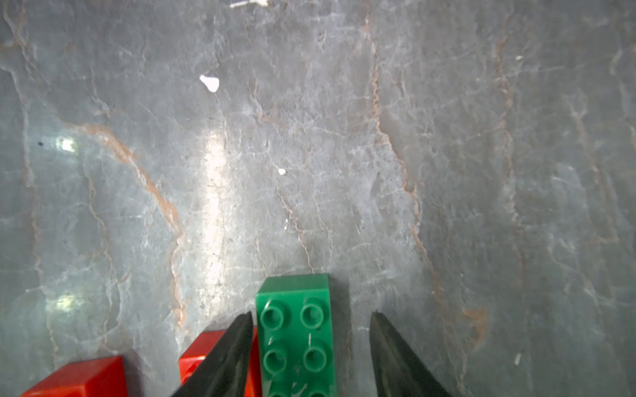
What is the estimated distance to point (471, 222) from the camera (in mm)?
109

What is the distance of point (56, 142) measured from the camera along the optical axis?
117mm

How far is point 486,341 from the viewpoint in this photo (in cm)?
10.9

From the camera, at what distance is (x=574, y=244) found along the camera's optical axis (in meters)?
0.107

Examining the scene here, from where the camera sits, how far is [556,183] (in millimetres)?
107

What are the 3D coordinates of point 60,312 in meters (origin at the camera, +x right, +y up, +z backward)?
(-0.133, -0.057, -0.118)

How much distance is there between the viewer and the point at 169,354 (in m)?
0.115

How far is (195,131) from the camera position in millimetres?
114

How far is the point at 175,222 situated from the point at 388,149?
0.373ft

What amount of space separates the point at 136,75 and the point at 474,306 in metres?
0.203

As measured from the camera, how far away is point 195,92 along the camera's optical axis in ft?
0.375

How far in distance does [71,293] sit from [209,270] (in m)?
0.076

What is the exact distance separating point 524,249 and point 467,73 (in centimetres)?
8.5

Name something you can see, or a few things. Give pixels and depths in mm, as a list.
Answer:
- green brick (295, 343): 89 mm

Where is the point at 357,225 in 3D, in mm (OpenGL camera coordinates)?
(22, -13, -111)
